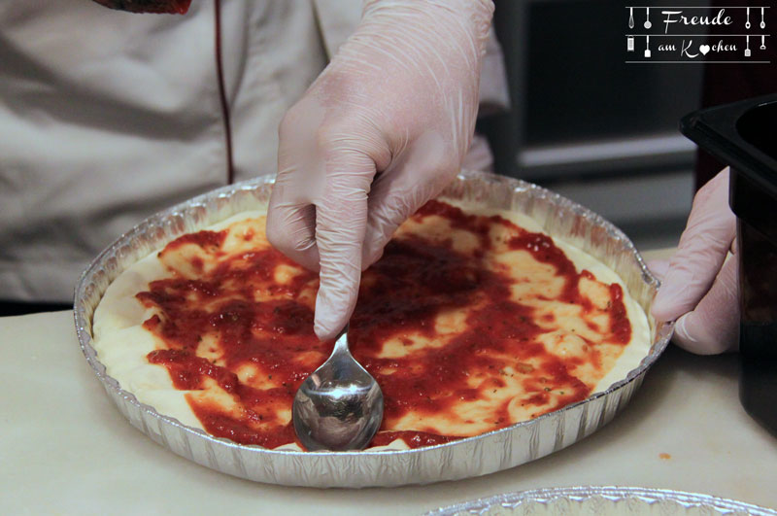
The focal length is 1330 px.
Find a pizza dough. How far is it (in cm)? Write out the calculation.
Location: (408, 329)
Edge pixels: (97, 333), (645, 322)
Size in the image = √((645 − 97)² + (333 − 322)²) = 548 px
Real size ≈ 28.8 cm
Depth = focal length × real size ÷ size in the image = 1330 × 28.8 ÷ 548 = 69.9 cm
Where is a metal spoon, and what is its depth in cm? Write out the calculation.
Location: (338, 403)
Edge pixels: (327, 449), (347, 326)
Size in the image = √((347 − 327)² + (449 − 326)²) = 125 px
Real size ≈ 5.7 cm
Depth = focal length × real size ÷ size in the image = 1330 × 5.7 ÷ 125 = 60.6 cm
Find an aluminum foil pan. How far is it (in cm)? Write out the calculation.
Location: (381, 464)
Edge pixels: (89, 357), (667, 342)
Size in the image = √((667 − 89)² + (357 − 342)²) = 578 px
Real size ≈ 26.5 cm
Depth = focal length × real size ÷ size in the image = 1330 × 26.5 ÷ 578 = 61.0 cm
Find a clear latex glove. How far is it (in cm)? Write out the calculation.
Location: (702, 275)
Edge pixels: (696, 351), (718, 174)
Size in the image = √((718 − 696)² + (351 − 174)²) = 178 px
Real size ≈ 8.9 cm
Depth = focal length × real size ÷ size in the image = 1330 × 8.9 ÷ 178 = 66.5 cm
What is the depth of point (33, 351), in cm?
69.8
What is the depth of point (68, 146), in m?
0.793
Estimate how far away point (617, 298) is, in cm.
71.1
